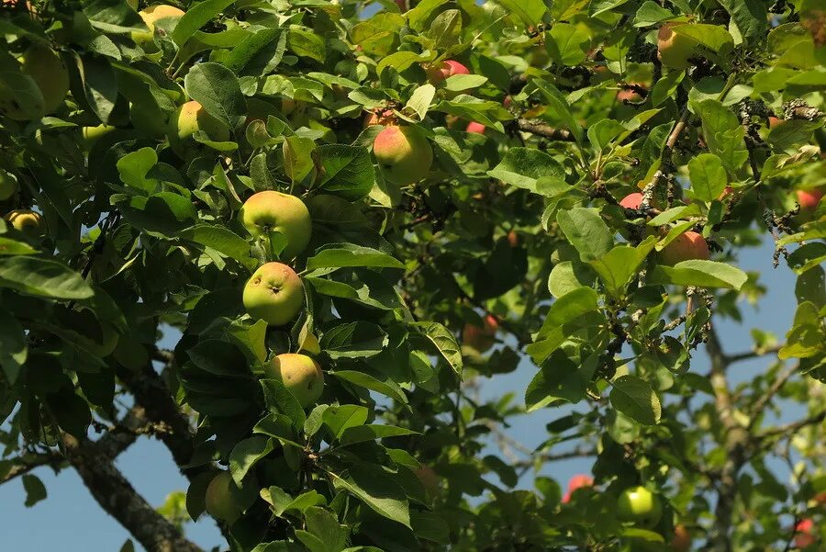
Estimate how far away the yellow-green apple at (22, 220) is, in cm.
180.1
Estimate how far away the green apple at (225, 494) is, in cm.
165.8
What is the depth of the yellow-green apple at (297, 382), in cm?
157.6
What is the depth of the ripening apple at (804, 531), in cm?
393.9
